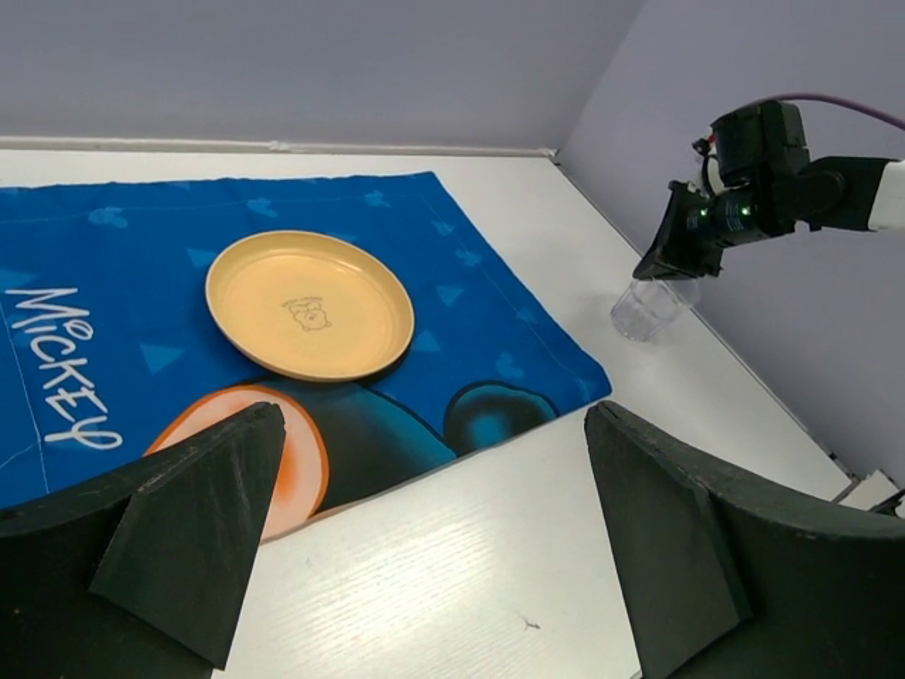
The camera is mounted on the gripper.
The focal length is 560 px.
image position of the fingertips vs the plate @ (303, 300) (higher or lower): Lower.
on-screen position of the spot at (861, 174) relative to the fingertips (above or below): Above.
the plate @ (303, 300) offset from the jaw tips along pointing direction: 30.6 cm.
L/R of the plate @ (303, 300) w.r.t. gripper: Left.
